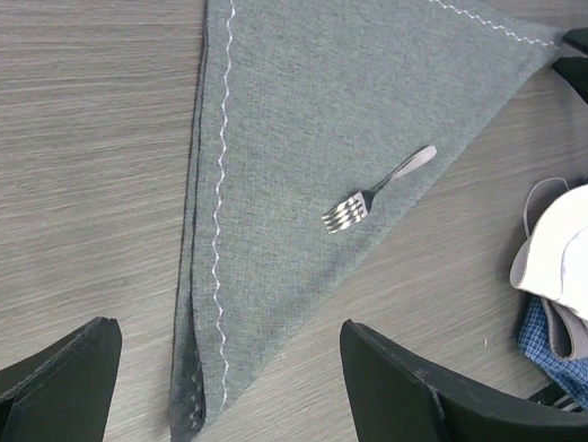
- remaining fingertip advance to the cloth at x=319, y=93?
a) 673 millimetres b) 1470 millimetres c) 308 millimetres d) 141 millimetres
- c
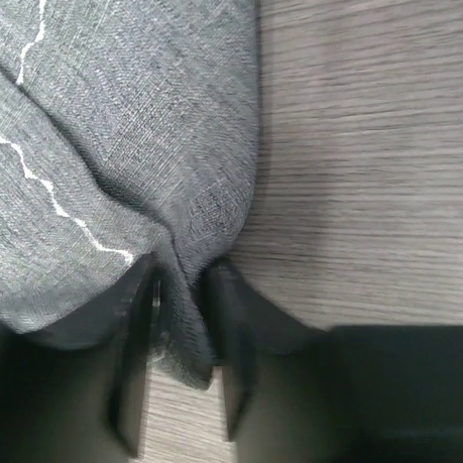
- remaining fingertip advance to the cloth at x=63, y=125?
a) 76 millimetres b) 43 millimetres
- b
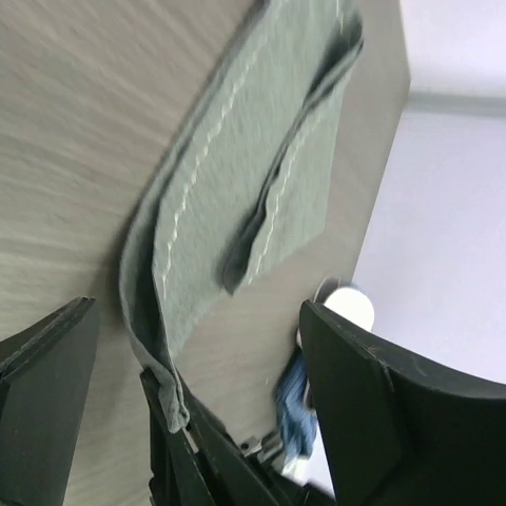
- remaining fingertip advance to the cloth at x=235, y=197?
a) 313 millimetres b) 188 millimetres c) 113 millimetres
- b
